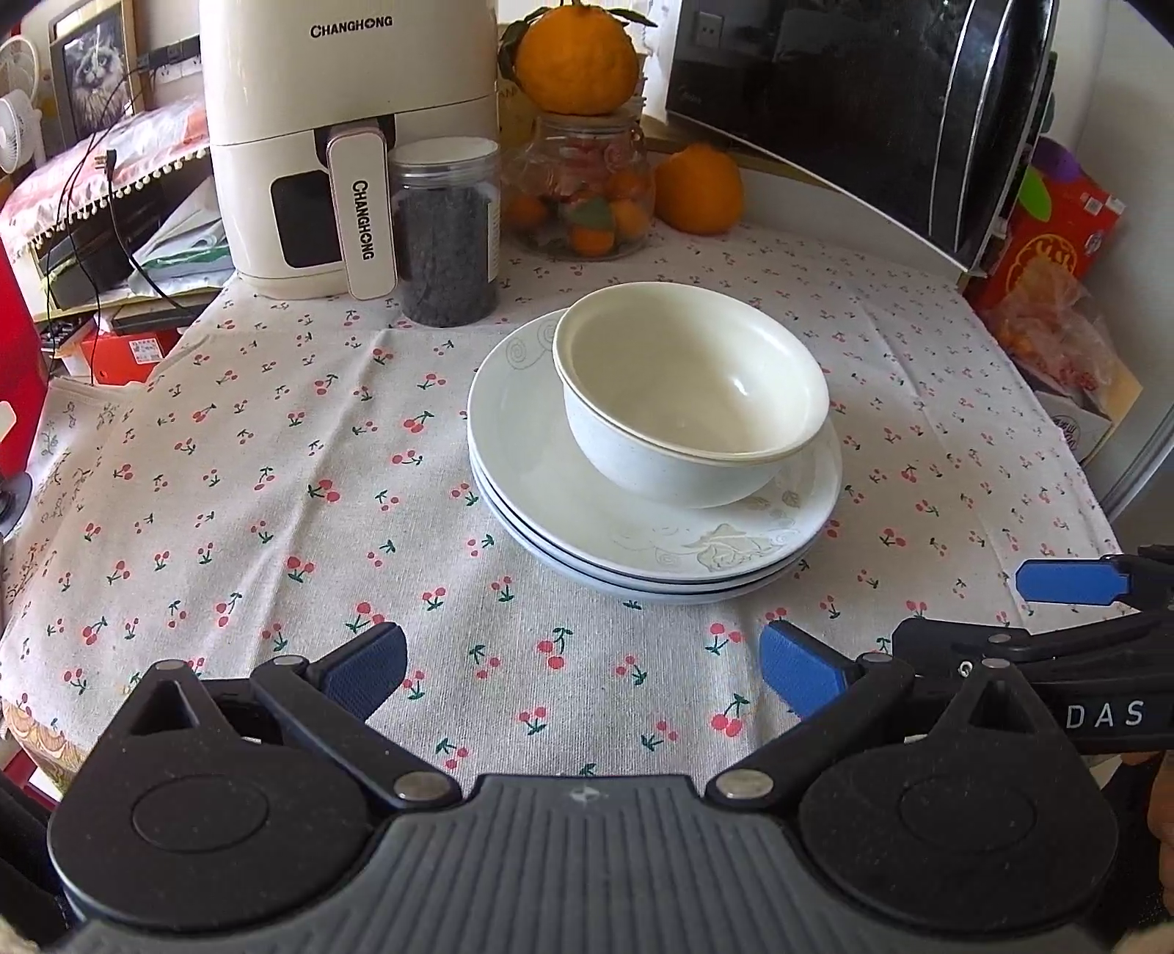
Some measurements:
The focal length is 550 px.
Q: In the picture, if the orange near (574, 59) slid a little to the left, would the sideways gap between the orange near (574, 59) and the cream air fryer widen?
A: No
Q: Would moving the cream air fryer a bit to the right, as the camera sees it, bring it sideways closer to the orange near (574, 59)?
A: Yes
